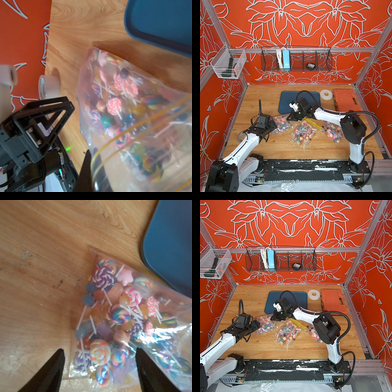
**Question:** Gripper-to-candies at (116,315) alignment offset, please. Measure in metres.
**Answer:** right 0.02 m; up 0.00 m

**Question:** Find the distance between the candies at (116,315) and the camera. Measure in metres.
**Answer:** about 0.14 m

